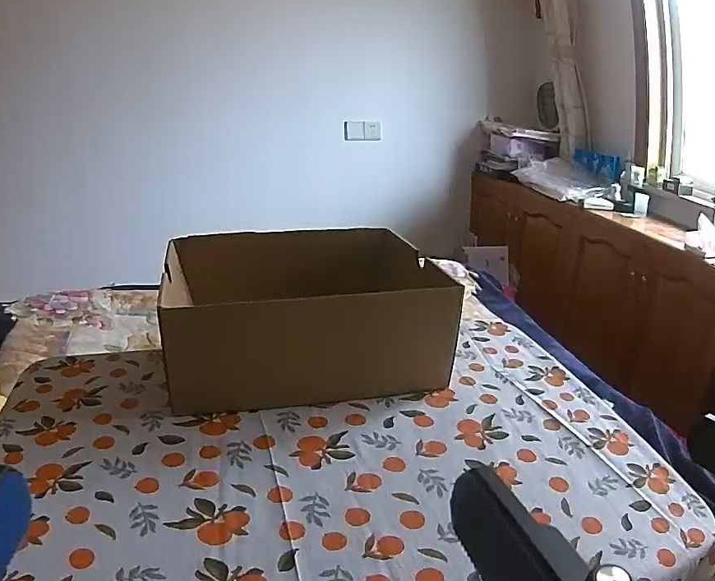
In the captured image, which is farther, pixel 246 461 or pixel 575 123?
pixel 575 123

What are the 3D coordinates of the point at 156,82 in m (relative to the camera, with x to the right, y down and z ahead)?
(-0.812, -0.908, 1.906)

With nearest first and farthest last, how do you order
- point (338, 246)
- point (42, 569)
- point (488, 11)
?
1. point (42, 569)
2. point (338, 246)
3. point (488, 11)

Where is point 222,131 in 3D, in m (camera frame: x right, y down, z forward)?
(-0.564, -0.704, 2.074)

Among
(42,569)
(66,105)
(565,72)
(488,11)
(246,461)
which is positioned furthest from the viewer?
(488,11)

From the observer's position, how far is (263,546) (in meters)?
0.34

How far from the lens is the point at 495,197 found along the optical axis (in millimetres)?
2337

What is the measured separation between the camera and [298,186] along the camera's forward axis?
2270 mm

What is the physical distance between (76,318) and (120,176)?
1.03m

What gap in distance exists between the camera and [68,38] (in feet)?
5.59

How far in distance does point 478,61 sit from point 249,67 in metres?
1.14

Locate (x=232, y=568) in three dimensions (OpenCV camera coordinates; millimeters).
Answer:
(-81, 198, 313)

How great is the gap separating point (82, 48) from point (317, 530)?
7.076 feet

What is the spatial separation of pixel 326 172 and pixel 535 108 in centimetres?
121.8

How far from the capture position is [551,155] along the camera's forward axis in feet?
7.43

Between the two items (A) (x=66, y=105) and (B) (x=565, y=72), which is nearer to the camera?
(A) (x=66, y=105)

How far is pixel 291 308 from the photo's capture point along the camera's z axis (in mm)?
464

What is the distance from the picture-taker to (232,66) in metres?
1.99

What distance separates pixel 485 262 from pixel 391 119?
78.7 cm

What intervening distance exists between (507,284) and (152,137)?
1.70 metres

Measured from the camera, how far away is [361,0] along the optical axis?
2.05 meters

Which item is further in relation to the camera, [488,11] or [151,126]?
[488,11]

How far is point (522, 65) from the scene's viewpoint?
2386mm
